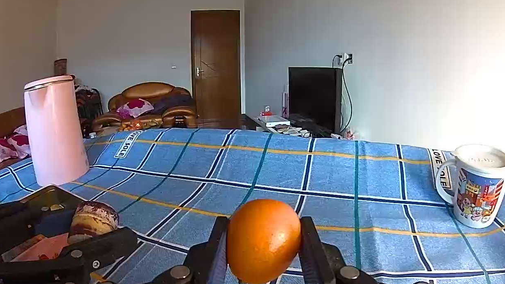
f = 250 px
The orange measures three centimetres across.
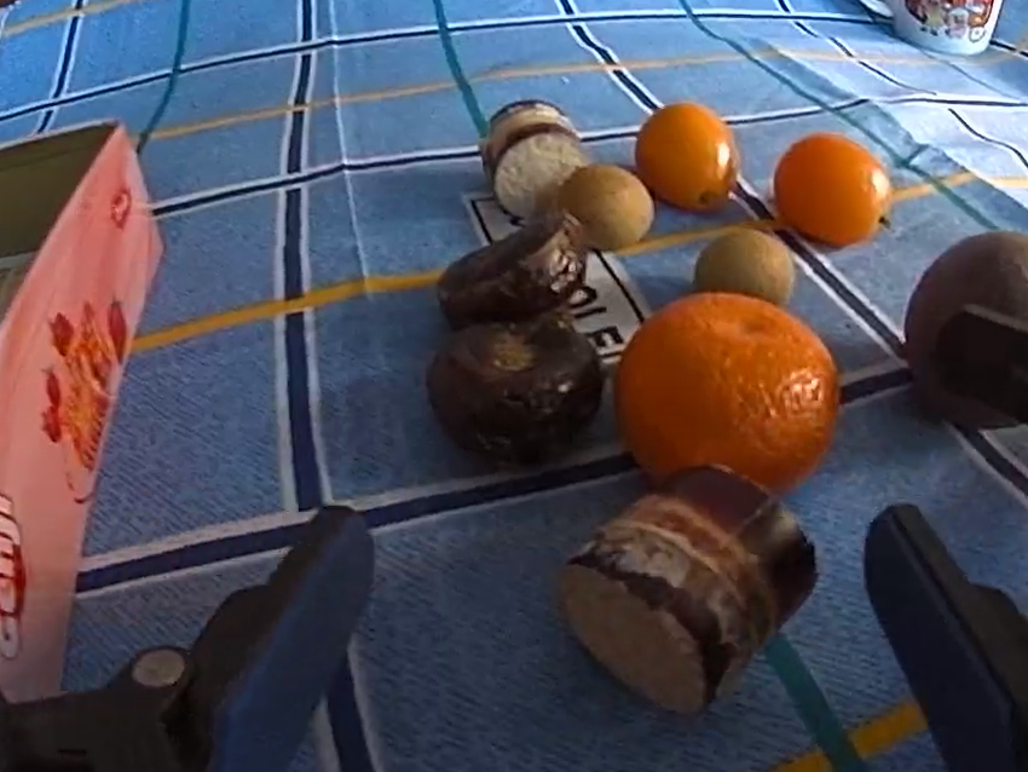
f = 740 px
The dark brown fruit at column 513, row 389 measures four centimetres across.
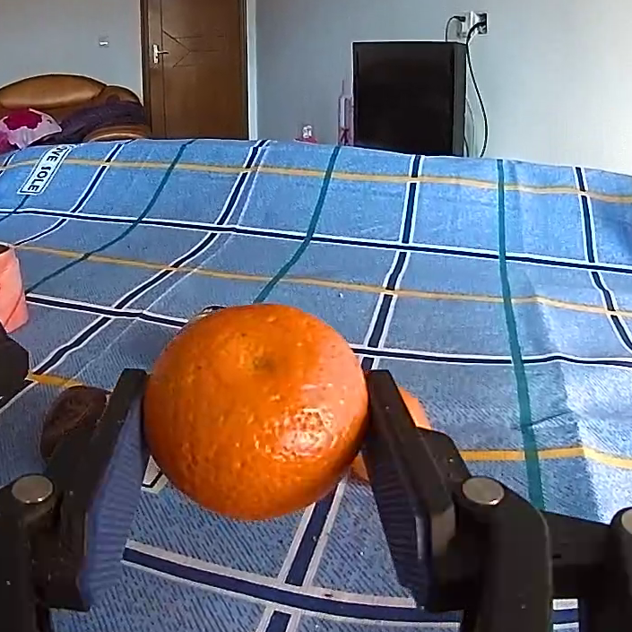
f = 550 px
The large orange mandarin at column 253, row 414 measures four centimetres across.
